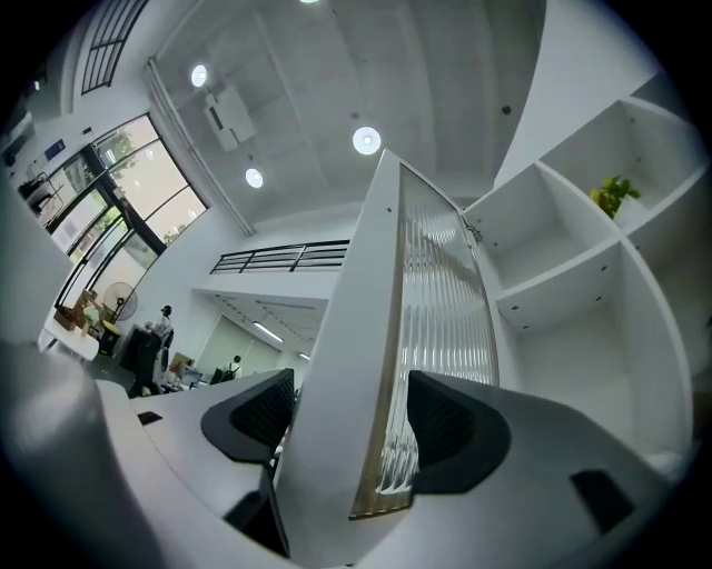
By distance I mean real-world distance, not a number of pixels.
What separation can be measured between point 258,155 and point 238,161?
0.600 metres

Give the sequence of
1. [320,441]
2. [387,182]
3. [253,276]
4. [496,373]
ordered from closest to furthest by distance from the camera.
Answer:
[320,441] → [496,373] → [387,182] → [253,276]

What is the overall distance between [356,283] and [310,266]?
9.514ft

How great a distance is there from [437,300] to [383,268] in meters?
0.075

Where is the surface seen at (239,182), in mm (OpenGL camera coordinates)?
(-3033, 2916, -3620)

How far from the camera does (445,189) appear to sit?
2.991 metres

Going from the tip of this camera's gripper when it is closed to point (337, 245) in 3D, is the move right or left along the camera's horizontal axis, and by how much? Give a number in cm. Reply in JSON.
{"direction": "left", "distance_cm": 24.4}

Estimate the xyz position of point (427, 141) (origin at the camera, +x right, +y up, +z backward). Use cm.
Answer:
(152.5, 296.7, -254.3)

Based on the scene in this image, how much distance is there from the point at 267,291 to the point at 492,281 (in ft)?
9.492

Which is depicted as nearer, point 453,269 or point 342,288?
point 342,288

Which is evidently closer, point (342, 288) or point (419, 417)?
point (419, 417)

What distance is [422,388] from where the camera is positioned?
0.235 feet

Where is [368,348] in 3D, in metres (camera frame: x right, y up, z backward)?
(0.011, -0.037, -0.103)

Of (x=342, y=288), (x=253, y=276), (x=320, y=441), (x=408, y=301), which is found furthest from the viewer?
(x=253, y=276)

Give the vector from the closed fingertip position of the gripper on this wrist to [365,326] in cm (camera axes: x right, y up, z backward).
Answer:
(1.6, 2.9, -0.3)

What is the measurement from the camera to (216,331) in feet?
13.976

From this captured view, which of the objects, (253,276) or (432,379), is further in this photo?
(253,276)

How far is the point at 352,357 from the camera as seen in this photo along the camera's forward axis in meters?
0.095

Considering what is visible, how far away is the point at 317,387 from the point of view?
0.079 meters

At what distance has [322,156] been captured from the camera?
3.160 meters

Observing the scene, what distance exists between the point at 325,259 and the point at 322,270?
0.262 metres

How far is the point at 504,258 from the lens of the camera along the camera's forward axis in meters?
0.460

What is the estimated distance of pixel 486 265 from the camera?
343mm

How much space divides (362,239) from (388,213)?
0.236 ft

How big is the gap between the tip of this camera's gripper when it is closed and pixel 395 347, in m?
0.041

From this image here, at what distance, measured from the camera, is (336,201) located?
12.764 feet

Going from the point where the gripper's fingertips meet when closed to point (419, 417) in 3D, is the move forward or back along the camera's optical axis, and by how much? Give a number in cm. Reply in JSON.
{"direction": "back", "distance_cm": 3.7}
